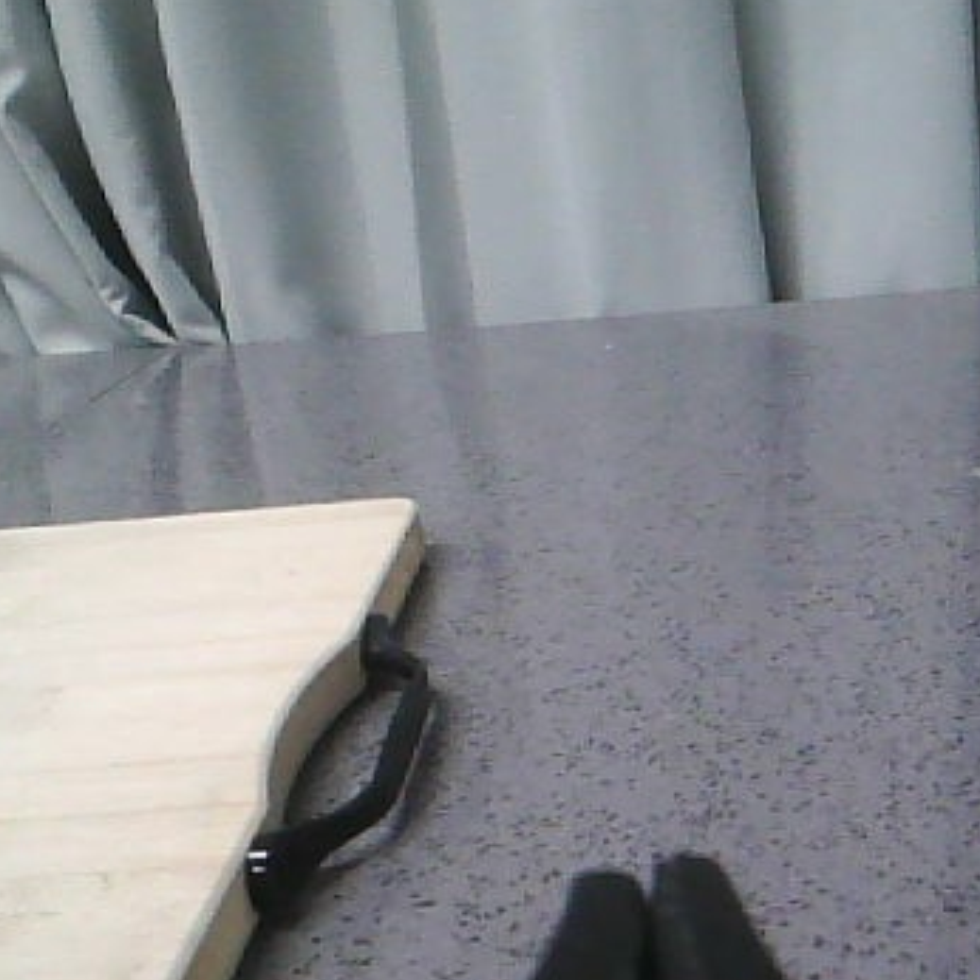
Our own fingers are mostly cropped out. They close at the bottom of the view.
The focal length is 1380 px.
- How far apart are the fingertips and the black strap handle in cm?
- Around 17.0 cm
